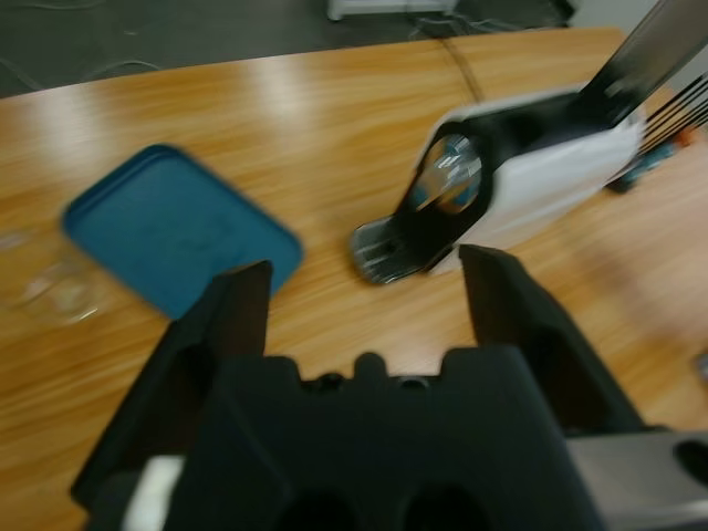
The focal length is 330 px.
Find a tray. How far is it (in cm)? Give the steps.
Location: (178, 227)
Edge pixels: (140, 295), (224, 182)
Apparent size = √((224 - 140)² + (295 - 182)²) = 141 px
Real size ≈ 16.9 cm
Distance from the camera = focal length · real size / apparent size = 330 · 16.9 / 141 = 39.6 cm
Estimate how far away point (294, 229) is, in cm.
42.7
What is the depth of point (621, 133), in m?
0.30
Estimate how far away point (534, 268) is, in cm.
49.5
